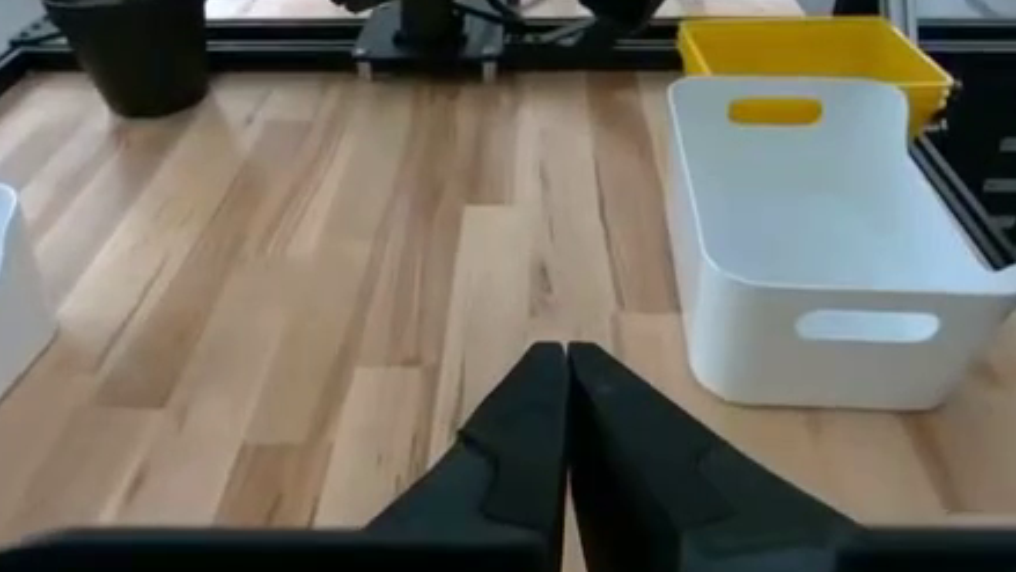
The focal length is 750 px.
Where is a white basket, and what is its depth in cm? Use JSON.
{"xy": [850, 304], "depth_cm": 31.6}
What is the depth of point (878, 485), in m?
0.337
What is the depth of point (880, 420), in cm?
36.6
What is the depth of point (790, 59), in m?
0.581
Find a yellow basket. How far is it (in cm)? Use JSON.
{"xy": [834, 47], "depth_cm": 57.5}
